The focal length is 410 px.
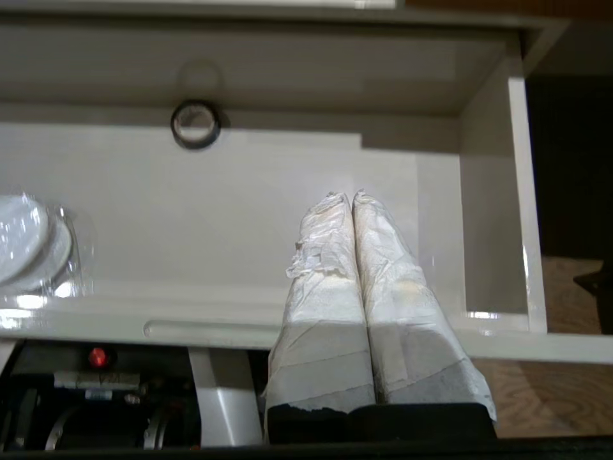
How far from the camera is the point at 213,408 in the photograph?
1.968 feet

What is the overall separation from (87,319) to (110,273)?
21.5cm

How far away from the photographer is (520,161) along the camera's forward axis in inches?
14.12

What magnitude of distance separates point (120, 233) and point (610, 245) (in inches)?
38.59

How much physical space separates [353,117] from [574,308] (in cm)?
68.4

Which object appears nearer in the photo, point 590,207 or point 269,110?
point 269,110

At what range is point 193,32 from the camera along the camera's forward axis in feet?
1.315

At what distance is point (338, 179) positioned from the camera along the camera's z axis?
522 millimetres

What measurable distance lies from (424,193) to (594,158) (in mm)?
686

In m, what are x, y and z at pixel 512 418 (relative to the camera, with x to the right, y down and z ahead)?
(0.416, 0.380, 0.823)

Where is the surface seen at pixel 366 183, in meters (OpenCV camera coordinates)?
(0.075, -0.059, 0.519)

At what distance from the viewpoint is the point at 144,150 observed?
54.1 cm

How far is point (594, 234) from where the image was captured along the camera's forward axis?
0.903 m

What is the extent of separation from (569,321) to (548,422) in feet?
0.690

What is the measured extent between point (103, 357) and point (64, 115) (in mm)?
347

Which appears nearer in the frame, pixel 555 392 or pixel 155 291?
pixel 155 291

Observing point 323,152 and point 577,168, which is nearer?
point 323,152

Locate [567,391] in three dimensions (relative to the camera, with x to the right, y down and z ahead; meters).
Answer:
(0.536, 0.330, 0.832)

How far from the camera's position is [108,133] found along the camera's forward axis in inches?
21.57

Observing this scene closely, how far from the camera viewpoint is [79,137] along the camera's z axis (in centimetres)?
54.9

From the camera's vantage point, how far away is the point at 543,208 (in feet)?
3.042
